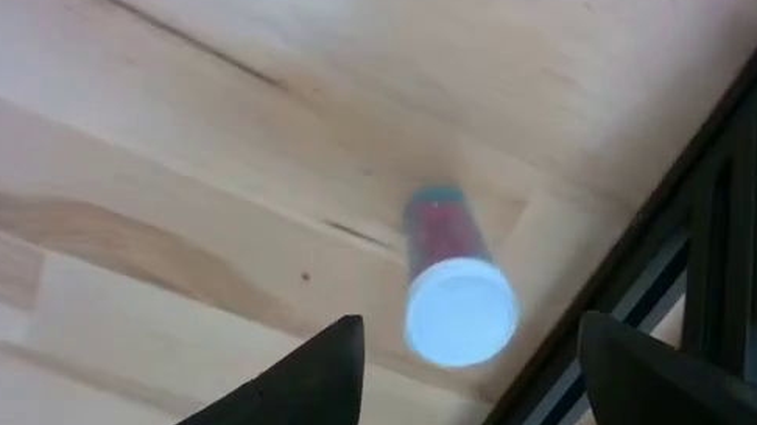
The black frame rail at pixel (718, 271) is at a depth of 128 mm.
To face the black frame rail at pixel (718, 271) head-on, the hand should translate 62 mm to the right and 7 mm up.
